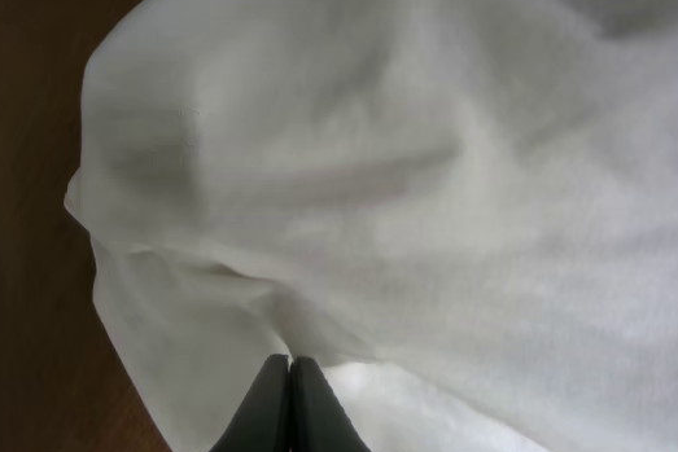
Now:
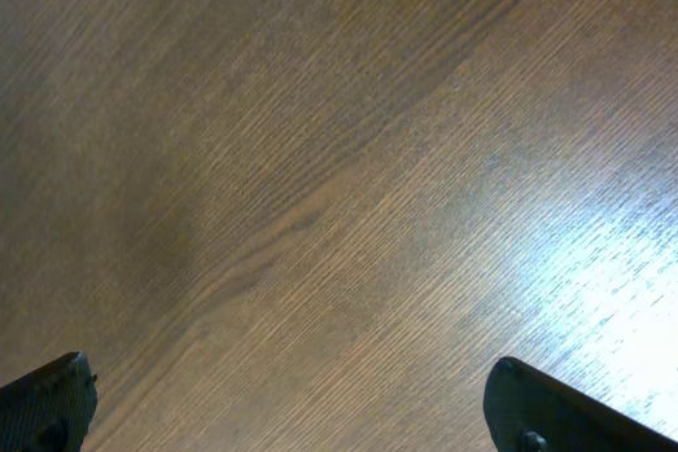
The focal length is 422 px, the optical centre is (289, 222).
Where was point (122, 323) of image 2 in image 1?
out of view
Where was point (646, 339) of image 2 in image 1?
out of view
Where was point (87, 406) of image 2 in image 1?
on the gripper
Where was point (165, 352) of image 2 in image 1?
out of view
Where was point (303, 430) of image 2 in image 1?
out of view
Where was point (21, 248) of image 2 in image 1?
out of view
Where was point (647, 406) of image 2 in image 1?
out of view
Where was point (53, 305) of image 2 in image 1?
out of view
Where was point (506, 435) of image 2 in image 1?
on the gripper
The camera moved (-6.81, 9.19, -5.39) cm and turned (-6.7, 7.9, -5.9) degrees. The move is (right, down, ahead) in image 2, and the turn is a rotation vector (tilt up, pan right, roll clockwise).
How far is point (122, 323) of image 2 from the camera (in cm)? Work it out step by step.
In image 1: out of view, so can't triangulate
Depth by eye ≈ 26.1 cm
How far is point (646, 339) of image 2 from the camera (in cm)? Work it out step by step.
In image 1: out of view, so can't triangulate
Depth by eye ≈ 22.2 cm
